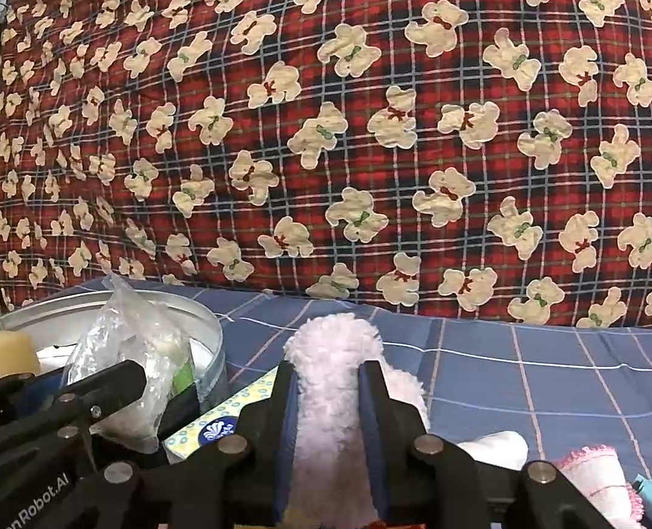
Along the camera's viewing axis, point x=594, y=218 is 379 mm out.
The direct distance between point x=68, y=475 and point x=629, y=298 works out to 568 mm.
Point x=100, y=138 is at a depth of 548 mm.
Comparing point x=68, y=475 and point x=570, y=359, the more distant object is point x=570, y=359.
